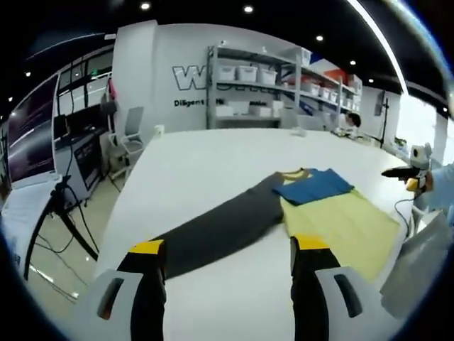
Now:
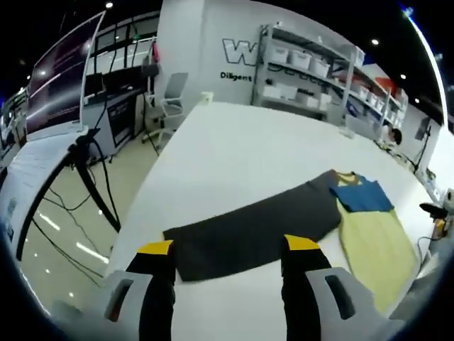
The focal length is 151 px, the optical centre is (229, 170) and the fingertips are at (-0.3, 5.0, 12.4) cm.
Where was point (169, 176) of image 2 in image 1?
[134, 204]
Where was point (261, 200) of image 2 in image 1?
[203, 213]
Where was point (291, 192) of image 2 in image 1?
[230, 202]
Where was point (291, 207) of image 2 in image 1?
[230, 214]
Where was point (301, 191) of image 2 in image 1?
[241, 199]
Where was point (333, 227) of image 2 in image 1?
[276, 223]
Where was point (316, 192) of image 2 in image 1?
[256, 196]
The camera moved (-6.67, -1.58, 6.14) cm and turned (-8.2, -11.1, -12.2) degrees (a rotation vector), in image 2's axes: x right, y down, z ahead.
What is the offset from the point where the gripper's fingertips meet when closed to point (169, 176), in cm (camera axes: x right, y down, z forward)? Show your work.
Match in image 1: (134, 204)
Lens distortion: too large to triangulate
Estimated depth ≈ 29.6 cm
Right of the camera ≈ -12.6 cm
Down from the camera ≈ 1.3 cm
From the fingertips = (right, down, depth) − fingertips = (-12.6, 1.3, 29.6) − (-0.3, 5.0, 12.4) = (-12.3, -3.7, 17.2) cm
Between the fingers? no
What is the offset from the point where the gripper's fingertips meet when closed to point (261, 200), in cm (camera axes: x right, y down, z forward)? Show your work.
Match in image 1: (203, 213)
Lens distortion: too large to triangulate
Estimated depth ≈ 27.0 cm
Right of the camera ≈ 5.9 cm
Down from the camera ≈ 5.6 cm
From the fingertips = (right, down, depth) − fingertips = (5.9, 5.6, 27.0) − (-0.3, 5.0, 12.4) = (6.2, 0.6, 14.6) cm
Between the fingers? no
